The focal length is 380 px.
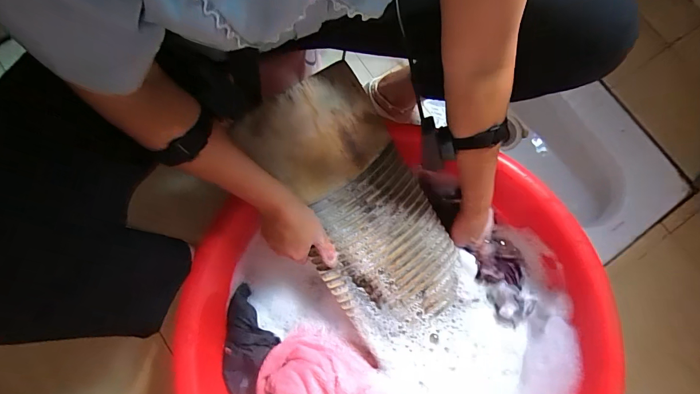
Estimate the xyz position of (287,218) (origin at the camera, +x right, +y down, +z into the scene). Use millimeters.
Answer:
(-80, 27, 481)

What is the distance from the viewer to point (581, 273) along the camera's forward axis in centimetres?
53.8

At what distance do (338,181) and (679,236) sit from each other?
0.691 meters

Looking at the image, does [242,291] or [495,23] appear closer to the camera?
[495,23]

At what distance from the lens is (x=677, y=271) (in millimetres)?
717

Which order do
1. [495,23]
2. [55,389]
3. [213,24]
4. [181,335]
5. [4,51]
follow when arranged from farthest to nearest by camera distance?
[4,51] > [55,389] > [181,335] > [495,23] > [213,24]

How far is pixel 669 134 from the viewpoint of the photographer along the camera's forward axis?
0.786 meters

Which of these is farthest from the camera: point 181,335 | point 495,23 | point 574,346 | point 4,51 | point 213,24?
point 4,51

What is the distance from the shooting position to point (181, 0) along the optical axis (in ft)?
0.739

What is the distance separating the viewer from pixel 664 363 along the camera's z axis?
71.6cm

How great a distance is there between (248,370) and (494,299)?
0.385m

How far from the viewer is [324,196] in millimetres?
525

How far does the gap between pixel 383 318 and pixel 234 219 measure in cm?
26.0

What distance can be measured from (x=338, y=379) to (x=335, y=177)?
0.925 feet

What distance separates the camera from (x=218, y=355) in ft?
1.720

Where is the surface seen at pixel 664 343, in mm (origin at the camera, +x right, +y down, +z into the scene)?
(606, 283, 726)

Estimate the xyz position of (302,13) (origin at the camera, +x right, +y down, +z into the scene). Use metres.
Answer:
(-0.035, -0.136, 0.280)

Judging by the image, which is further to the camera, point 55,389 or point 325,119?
point 55,389

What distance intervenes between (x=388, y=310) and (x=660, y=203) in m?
0.618

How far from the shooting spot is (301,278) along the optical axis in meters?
0.591

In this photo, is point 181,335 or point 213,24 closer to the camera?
point 213,24

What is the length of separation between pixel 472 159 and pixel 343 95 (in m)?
0.195

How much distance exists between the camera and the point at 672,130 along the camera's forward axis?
786mm
